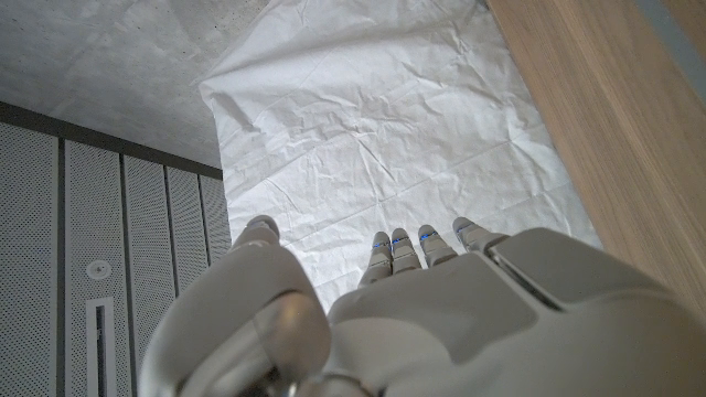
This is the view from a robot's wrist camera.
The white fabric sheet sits 26 inches from the camera.
